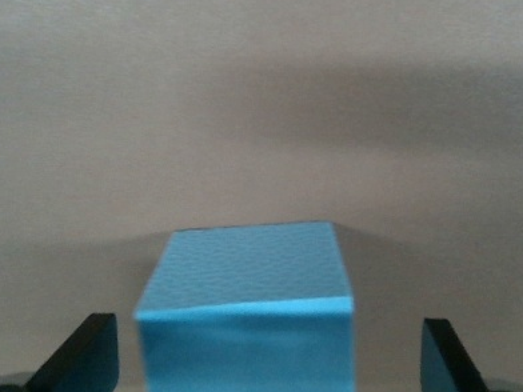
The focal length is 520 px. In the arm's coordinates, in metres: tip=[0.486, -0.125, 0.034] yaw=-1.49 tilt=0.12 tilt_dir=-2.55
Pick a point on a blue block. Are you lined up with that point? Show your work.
Blue block: at (247, 363)
Where the gripper would land: (270, 349)
Error right in the image ≈ -0.006 m
Error up in the image ≈ 0.012 m, after correcting for the viewing angle (in raw pixels, the point is below the landing spot)
Image right, in the arm's axes = (cos(yaw), sin(yaw)) = (cos(-1.49), sin(-1.49)) = (0.081, -0.997)
Image up, in the arm's axes = (-sin(yaw), cos(yaw)) = (0.997, 0.081)
Move = error right × image right + error up × image up = -0.006 × (0.081, -0.997) + 0.012 × (0.997, 0.081) = (0.011, 0.007) m
Target = tip + move = (0.486, -0.125) + (0.011, 0.007) = (0.497, -0.118) m
Length of the move = √(0.011² + 0.007²) = 0.013 m
Lined up (within 0.02 m)? 0.013 < 0.02, so yes
